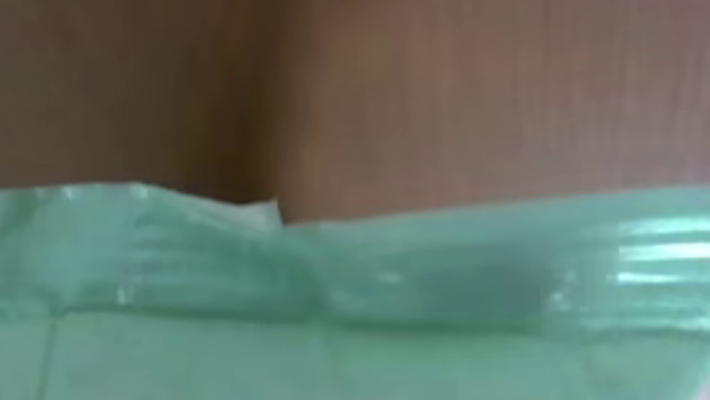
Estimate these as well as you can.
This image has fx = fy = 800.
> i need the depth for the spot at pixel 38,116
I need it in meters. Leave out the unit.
0.109
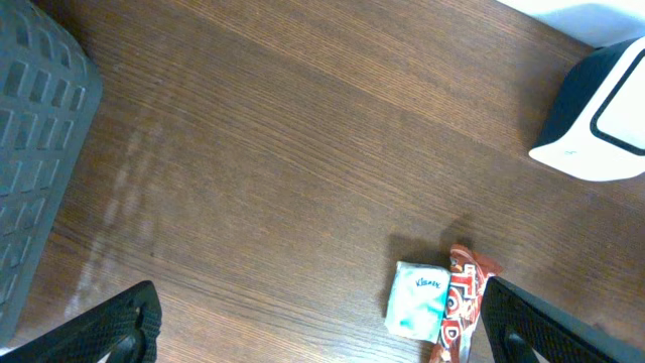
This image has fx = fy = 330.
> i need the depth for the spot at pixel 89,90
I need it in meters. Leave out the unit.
0.301
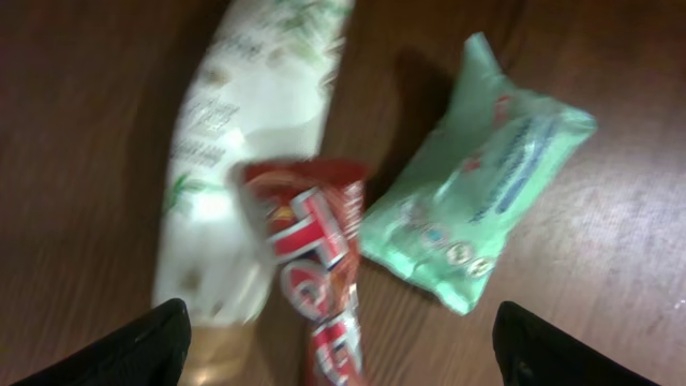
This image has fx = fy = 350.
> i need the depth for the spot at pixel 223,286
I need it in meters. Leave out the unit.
0.149
